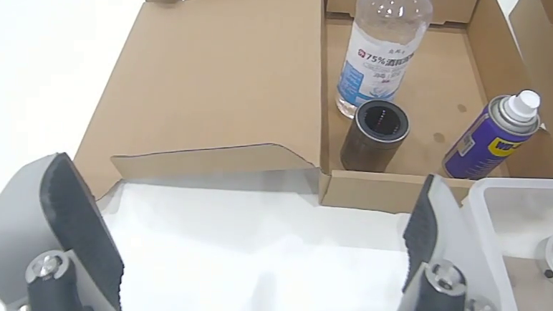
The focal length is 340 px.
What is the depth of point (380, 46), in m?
0.306
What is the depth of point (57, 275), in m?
0.082
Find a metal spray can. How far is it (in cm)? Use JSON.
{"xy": [506, 120], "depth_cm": 28.0}
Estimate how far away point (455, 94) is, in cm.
41.7
